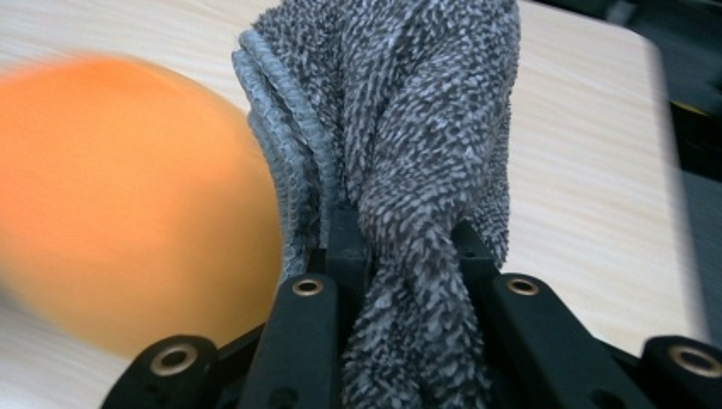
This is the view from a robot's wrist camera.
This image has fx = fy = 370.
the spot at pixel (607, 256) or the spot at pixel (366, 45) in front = the spot at pixel (366, 45)
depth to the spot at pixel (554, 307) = 6.5 cm
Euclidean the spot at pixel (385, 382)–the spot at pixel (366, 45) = 7.6 cm
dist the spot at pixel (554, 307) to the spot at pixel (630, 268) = 21.4 cm
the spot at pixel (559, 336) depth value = 5.8 cm
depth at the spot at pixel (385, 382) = 6.7 cm
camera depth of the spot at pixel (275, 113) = 9.9 cm
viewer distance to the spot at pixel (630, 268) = 23.0 cm
